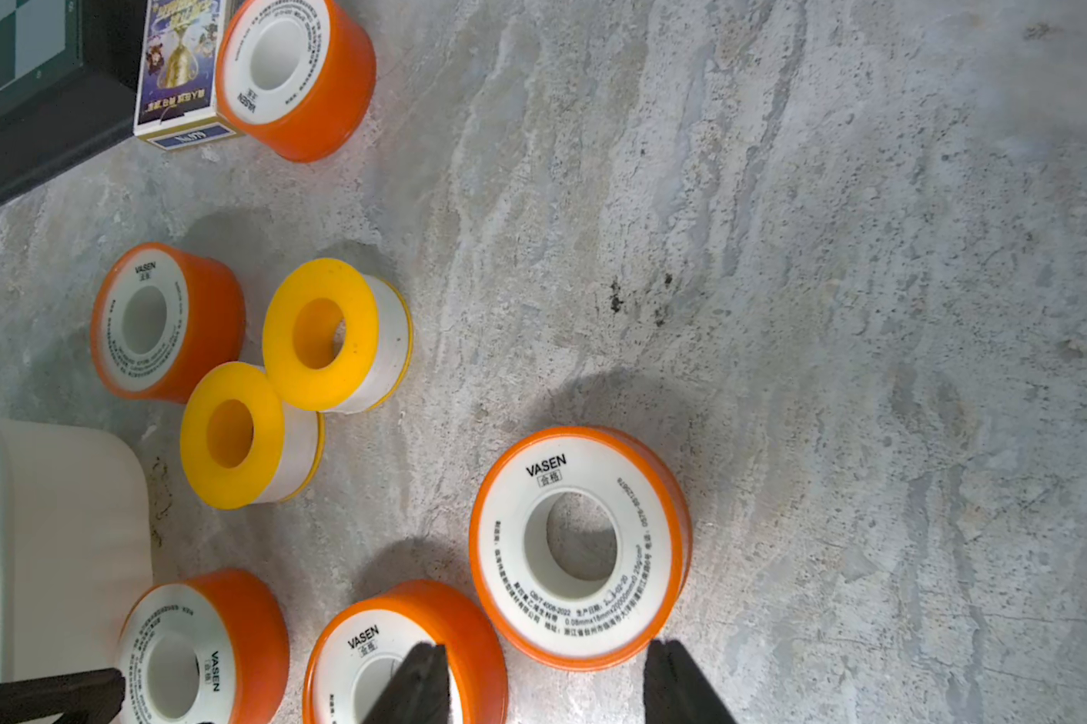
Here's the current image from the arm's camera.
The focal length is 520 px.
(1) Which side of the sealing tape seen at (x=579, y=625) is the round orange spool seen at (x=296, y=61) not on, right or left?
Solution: Right.
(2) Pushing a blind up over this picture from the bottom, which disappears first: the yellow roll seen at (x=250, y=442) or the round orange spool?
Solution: The yellow roll.
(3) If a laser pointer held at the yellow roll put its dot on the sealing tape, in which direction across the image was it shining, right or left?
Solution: Right.
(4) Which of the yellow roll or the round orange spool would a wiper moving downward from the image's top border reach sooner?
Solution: The round orange spool.
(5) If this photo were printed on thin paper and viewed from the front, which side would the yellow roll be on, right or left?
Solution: Left.
